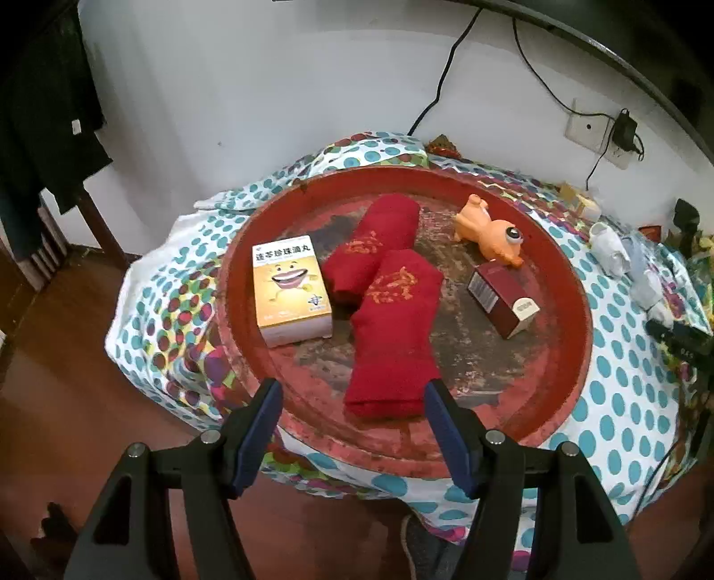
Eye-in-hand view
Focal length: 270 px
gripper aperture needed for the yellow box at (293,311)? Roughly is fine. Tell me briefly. 0.05 meters or so.
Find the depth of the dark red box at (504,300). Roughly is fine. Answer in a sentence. The camera is 0.19 meters from the dark red box at (504,300).
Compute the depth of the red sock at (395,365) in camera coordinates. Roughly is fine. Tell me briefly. 0.14 meters.
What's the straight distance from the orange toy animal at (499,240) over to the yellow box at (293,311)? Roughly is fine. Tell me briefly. Straight line: 0.19 meters.
